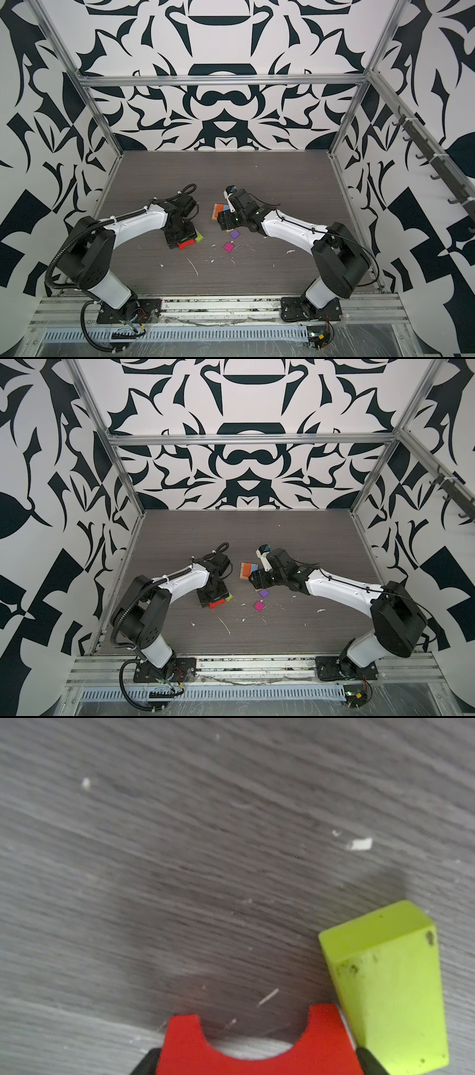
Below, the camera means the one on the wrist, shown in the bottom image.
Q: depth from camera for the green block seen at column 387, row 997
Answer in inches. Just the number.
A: 3.2
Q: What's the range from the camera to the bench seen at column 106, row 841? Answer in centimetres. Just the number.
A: 7.3
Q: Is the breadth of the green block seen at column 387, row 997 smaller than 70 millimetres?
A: yes
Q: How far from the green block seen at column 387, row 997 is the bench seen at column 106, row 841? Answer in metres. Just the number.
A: 0.088
